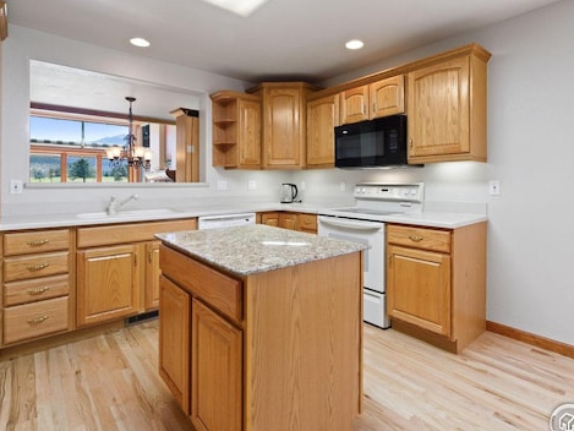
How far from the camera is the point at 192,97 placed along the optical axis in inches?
155

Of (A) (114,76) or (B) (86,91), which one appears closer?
(A) (114,76)

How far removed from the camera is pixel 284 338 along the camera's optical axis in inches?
51.0

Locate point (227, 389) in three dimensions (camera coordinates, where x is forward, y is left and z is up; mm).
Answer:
(1299, 209, -621)

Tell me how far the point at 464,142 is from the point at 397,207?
35.5 inches

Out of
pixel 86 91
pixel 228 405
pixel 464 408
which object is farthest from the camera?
pixel 86 91

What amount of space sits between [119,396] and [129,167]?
282cm

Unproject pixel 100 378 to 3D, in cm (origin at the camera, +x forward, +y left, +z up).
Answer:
(218, 108, -96)

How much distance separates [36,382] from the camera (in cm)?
216

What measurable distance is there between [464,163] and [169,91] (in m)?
2.97

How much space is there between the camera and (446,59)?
252 centimetres

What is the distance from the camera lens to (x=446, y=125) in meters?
2.56

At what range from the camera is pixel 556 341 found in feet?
7.57

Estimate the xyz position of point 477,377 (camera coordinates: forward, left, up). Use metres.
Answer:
(2.07, -1.14, -0.96)

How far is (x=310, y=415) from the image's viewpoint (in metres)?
1.38

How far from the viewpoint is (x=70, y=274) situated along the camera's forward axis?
259 centimetres

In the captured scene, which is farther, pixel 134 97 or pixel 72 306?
pixel 134 97

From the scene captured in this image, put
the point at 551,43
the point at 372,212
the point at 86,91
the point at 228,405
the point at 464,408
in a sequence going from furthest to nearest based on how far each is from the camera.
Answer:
the point at 86,91 > the point at 372,212 > the point at 551,43 > the point at 464,408 > the point at 228,405

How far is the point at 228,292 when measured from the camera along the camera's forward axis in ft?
4.16

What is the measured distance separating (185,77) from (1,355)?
272 cm

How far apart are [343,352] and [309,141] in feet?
8.85

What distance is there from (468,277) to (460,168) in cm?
89
